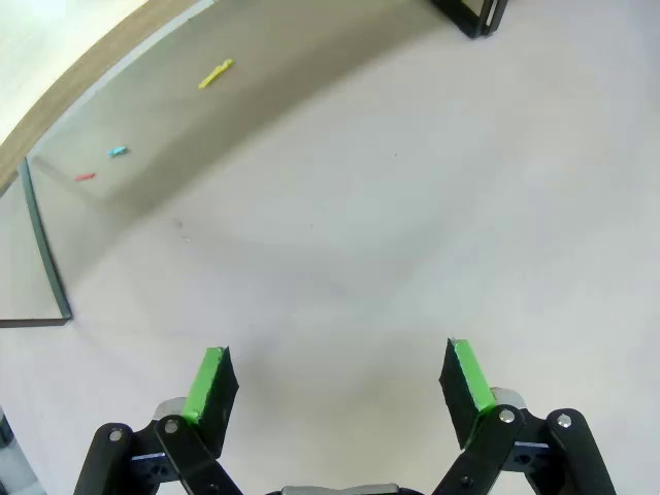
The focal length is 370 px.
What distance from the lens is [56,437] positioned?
25.8 centimetres

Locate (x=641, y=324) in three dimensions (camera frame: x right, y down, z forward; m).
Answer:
(0.234, 0.054, 0.207)

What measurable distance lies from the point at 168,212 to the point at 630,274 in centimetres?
34.6

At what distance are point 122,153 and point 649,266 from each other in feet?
1.401

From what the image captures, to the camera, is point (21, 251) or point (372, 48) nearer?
point (372, 48)

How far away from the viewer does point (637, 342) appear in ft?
0.677

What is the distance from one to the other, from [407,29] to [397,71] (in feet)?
0.137

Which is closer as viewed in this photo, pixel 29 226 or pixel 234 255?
pixel 234 255

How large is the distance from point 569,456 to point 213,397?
0.106m

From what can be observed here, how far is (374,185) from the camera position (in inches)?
9.45

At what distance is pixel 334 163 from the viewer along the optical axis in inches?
9.62

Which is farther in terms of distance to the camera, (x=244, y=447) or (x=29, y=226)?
(x=29, y=226)

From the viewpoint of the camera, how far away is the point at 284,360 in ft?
0.781

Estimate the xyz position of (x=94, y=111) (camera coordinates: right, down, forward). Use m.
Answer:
(-0.215, -0.129, 0.277)

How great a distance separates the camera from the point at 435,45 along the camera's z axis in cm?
24.2

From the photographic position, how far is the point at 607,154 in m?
0.220

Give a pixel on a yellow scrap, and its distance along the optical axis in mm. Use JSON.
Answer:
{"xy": [215, 74], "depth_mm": 260}

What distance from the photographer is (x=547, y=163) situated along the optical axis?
0.226 metres
